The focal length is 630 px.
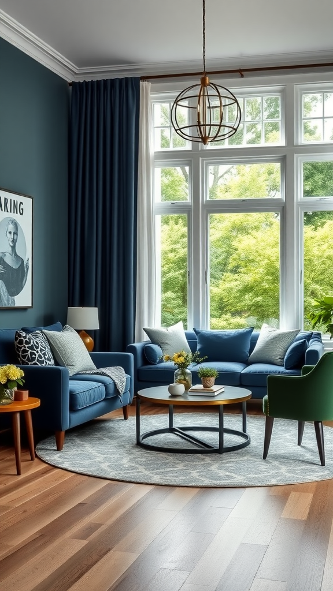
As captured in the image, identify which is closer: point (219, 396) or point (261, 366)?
point (219, 396)

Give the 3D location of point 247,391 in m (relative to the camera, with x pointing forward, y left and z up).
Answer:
(4.99, -0.64, -0.77)

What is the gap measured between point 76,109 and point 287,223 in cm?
285

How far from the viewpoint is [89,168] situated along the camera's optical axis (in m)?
7.44

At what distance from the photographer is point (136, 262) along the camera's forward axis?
7.36 meters

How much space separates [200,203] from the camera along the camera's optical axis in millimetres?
7469

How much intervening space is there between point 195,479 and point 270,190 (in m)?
4.26

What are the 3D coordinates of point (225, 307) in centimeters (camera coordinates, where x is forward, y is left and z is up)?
(744, -70, -14)

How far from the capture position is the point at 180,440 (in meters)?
5.02

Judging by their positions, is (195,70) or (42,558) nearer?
(42,558)

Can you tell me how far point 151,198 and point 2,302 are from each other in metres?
2.36

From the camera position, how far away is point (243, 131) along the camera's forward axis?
7.40 meters

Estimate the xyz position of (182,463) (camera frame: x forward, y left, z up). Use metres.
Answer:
(4.37, -0.11, -1.18)

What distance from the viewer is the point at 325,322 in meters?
6.72

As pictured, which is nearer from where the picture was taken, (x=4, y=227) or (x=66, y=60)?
(x=4, y=227)

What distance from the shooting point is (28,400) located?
4477mm

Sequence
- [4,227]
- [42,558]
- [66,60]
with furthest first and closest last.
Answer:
1. [66,60]
2. [4,227]
3. [42,558]

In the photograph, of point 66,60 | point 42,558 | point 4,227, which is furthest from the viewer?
point 66,60

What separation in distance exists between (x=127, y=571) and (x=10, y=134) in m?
4.64

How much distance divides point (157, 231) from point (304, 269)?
1.82 m

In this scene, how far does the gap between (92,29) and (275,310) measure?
11.9 feet

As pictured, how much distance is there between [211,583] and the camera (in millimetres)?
2508

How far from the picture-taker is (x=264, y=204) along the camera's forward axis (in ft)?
24.0
